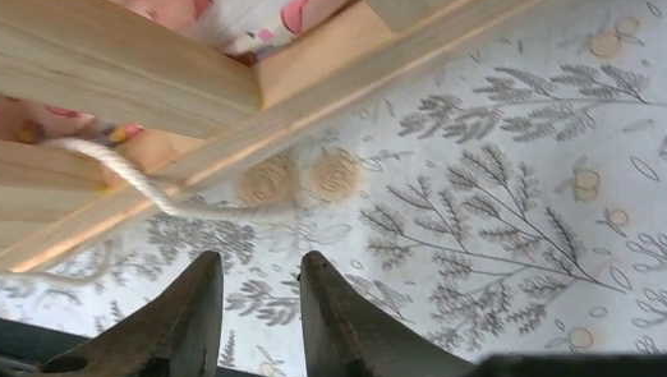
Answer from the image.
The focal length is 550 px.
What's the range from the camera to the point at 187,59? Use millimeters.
around 147 millimeters
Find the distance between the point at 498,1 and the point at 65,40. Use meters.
around 0.120 meters
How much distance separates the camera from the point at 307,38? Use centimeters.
around 17.4 centimeters
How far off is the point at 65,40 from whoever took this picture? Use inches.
around 4.2 inches
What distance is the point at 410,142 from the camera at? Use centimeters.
around 28.9 centimeters
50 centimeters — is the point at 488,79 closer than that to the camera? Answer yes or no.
yes
